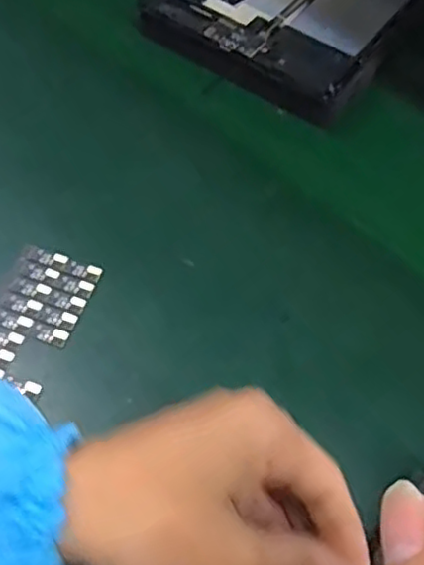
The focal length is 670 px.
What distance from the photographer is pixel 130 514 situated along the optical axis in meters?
0.21

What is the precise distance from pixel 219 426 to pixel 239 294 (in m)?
0.14

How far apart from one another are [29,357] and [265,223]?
15.0cm

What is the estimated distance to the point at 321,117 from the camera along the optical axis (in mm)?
428

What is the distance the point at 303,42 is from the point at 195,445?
30.3cm

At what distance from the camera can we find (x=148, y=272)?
1.170 ft

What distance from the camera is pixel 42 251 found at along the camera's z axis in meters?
0.35

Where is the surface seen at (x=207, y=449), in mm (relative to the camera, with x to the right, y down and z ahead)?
(-2, 56, 225)

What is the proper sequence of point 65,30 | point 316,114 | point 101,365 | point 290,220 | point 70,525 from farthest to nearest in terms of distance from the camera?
point 65,30
point 316,114
point 290,220
point 101,365
point 70,525

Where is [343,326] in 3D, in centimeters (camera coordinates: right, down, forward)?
(6.8, 2.3, 35.6)

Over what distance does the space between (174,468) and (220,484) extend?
16mm

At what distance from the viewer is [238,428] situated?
9.09 inches

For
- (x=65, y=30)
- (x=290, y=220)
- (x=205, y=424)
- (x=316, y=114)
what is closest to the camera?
(x=205, y=424)

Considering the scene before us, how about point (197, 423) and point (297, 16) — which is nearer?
point (197, 423)

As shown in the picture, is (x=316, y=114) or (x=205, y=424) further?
(x=316, y=114)

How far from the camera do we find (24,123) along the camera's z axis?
1.298 feet

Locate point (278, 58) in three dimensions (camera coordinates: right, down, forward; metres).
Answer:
(0.042, -0.142, 0.421)

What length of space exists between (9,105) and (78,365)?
0.18 metres

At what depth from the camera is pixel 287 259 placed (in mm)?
371

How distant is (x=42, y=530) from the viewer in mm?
200

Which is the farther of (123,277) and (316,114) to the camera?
(316,114)

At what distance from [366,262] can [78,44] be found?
0.26 meters

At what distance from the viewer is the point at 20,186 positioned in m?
0.37
